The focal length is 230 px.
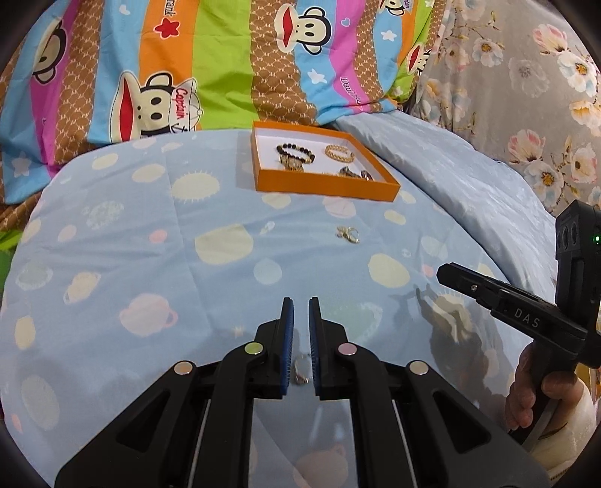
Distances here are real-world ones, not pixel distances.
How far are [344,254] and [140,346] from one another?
0.197m

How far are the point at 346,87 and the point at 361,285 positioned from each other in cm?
67.8

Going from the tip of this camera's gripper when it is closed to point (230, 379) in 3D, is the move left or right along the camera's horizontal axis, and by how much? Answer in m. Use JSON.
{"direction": "left", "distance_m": 0.020}

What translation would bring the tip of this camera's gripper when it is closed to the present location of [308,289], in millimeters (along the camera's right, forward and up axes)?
(7, 59, -3)

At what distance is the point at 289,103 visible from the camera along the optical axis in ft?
1.565

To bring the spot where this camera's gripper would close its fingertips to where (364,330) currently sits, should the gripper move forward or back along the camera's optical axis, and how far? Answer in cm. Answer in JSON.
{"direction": "forward", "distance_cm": 4.1}

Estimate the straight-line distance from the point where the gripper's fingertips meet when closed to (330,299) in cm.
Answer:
6.3

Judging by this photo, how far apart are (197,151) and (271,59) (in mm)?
370

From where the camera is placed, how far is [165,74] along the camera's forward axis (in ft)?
1.098

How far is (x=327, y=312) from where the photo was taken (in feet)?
0.583

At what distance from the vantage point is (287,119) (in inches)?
19.90

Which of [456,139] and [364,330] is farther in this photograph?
[456,139]

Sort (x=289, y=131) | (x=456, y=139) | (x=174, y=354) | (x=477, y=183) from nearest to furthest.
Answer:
(x=174, y=354), (x=289, y=131), (x=477, y=183), (x=456, y=139)

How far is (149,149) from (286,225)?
27.6 centimetres

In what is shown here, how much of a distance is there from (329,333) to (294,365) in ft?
0.239

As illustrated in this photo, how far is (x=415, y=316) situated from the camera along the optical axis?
0.190 meters

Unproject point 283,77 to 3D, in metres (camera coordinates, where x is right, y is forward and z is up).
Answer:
(-0.044, 0.476, 0.423)

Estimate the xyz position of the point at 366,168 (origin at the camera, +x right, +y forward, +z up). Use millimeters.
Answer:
(120, 391, 135)

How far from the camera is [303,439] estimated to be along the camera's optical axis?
0.106 metres

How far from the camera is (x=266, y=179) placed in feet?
0.860

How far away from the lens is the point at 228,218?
0.227 meters

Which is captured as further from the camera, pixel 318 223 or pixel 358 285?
pixel 318 223

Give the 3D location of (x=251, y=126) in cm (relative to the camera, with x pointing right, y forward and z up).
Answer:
(-11.2, 47.6, 27.0)

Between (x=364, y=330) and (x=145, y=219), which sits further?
(x=145, y=219)

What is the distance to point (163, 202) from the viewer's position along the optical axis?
224 mm

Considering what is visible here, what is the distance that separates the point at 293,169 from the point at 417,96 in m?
1.066

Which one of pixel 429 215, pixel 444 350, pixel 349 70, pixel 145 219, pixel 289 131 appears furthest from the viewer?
pixel 349 70
